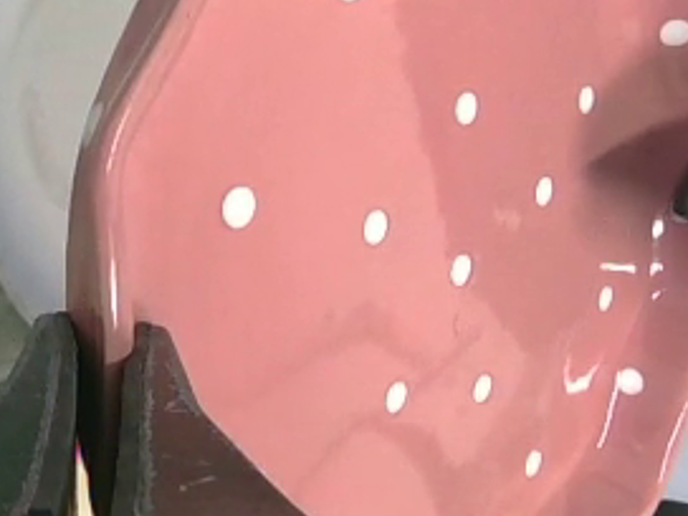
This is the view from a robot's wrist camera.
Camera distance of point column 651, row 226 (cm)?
26.0
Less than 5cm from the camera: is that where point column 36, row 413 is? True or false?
false
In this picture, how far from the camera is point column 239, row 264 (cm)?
16.1
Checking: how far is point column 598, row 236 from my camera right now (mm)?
246
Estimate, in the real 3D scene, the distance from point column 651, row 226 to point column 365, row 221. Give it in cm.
10.5
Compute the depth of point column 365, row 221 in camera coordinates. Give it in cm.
18.3
